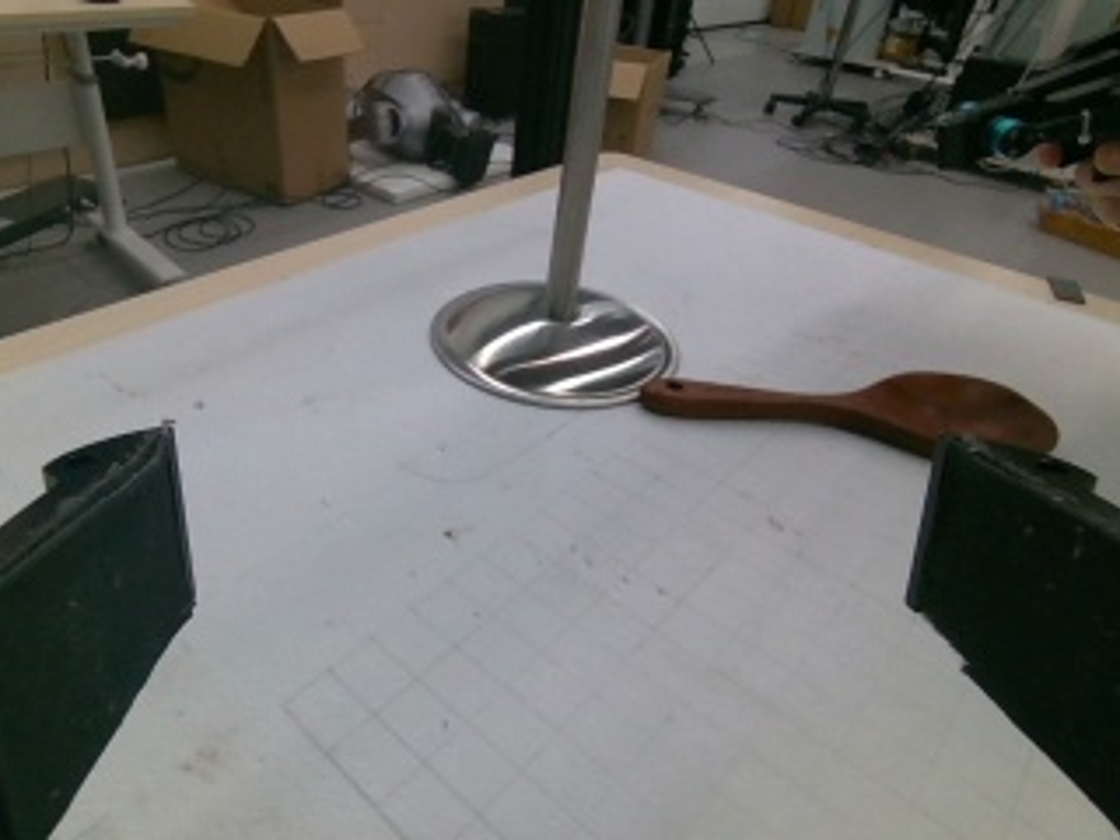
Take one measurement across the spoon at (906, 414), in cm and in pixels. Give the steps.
Real span ≈ 21.4 cm
Edge pixels: (659, 414), (1048, 414)
Apparent span = 1048 - 659 = 389 px
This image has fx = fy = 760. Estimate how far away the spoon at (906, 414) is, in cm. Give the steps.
Depth = focal length * real span / apparent span = 760 * 21.4 / 389 = 41.8 cm
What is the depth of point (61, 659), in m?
0.063
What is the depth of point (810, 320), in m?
0.511
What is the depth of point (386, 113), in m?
2.548
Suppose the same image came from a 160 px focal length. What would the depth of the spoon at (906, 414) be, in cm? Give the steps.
Depth = focal length * real span / apparent span = 160 * 21.4 / 389 = 8.8 cm
